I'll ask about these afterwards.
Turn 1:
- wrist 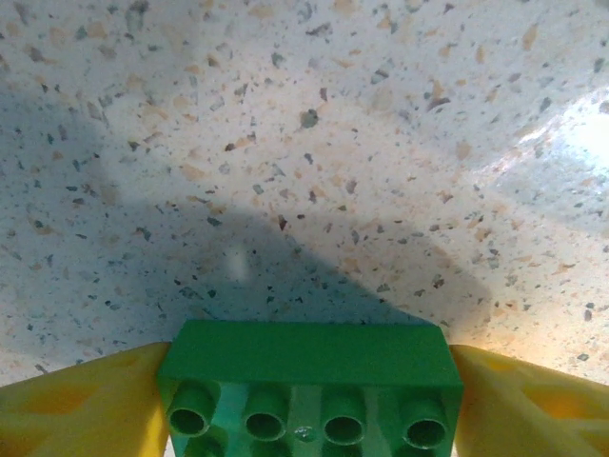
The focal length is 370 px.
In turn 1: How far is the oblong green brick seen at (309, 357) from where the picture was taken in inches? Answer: about 3.2 in
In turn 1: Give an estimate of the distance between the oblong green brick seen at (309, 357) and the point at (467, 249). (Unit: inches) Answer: about 1.6 in
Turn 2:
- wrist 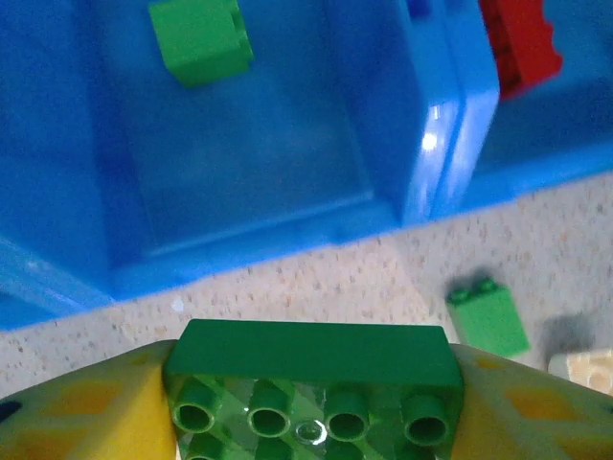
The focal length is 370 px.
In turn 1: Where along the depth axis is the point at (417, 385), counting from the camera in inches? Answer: about 2.9 in
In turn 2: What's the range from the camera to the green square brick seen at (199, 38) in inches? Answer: about 7.2 in
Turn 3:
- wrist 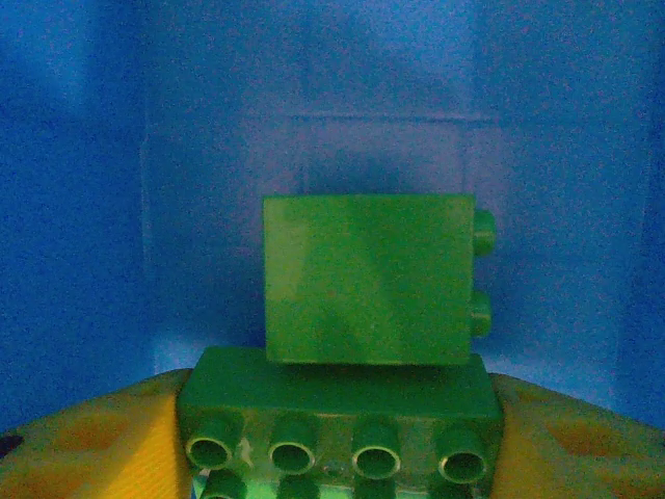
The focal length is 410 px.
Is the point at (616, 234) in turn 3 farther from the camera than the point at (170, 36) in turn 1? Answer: yes
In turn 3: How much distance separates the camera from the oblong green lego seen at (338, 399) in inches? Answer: about 3.0 in
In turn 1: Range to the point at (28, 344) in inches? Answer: about 4.0 in
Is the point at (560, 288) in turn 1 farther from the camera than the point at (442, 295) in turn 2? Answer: no
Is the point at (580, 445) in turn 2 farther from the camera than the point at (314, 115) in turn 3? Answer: no
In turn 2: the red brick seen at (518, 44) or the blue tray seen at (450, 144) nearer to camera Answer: the blue tray
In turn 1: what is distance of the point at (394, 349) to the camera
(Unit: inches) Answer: about 3.2 in
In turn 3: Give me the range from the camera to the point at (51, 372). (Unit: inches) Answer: about 3.2 in
